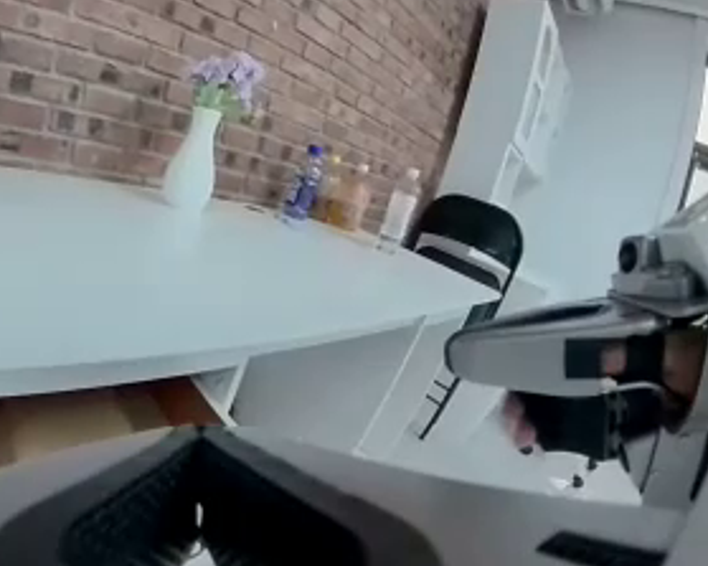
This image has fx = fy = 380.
larger camera distance the spot at (470, 402) or the spot at (409, 478): The spot at (470, 402)
deeper object, the spot at (257, 244) vs the spot at (493, 209): The spot at (493, 209)
lens-to-spot at (90, 219) distance: 0.44 m
true distance the spot at (409, 478) to the spot at (90, 219): 0.52 m
depth at the spot at (374, 222): 1.61 m
